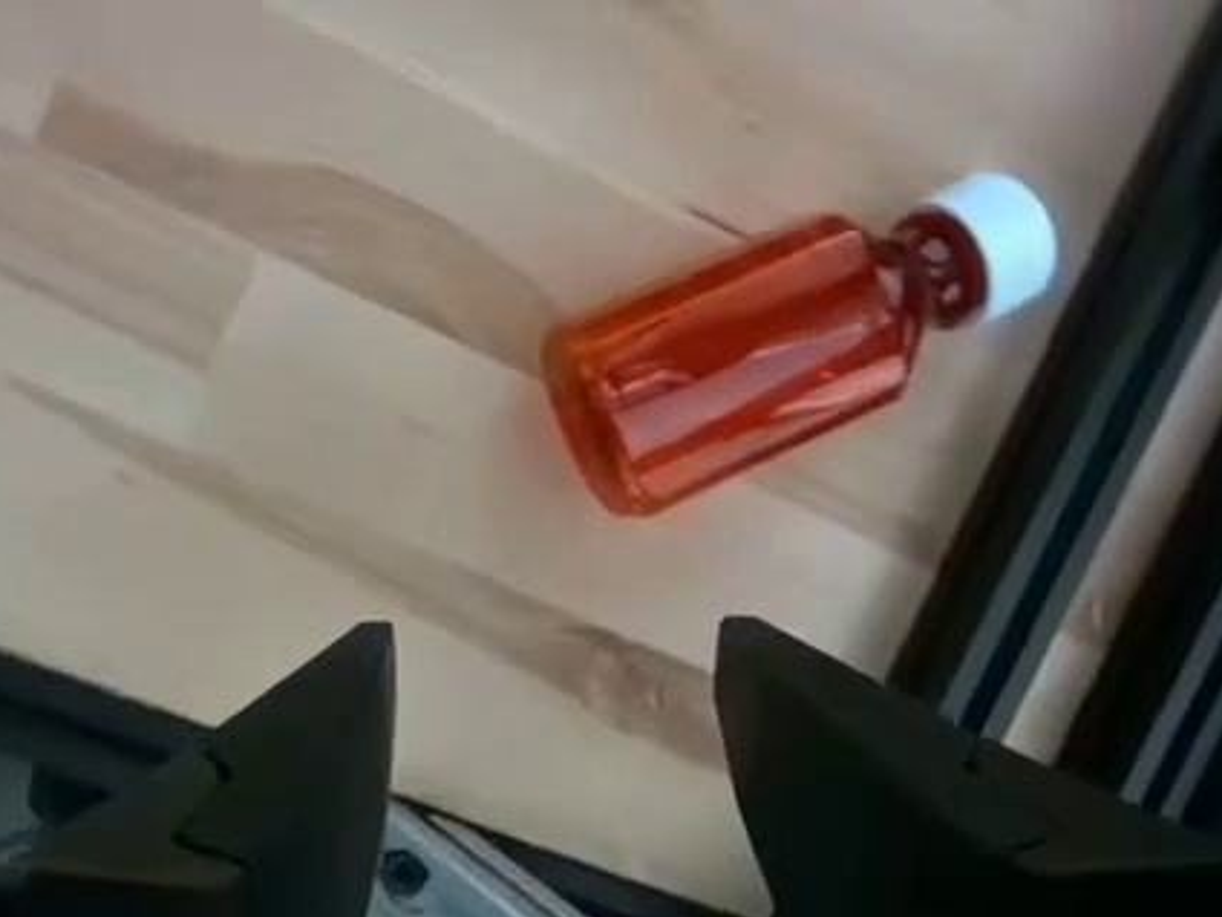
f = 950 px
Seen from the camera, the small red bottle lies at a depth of 8 inches.
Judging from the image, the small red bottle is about 4 inches long.
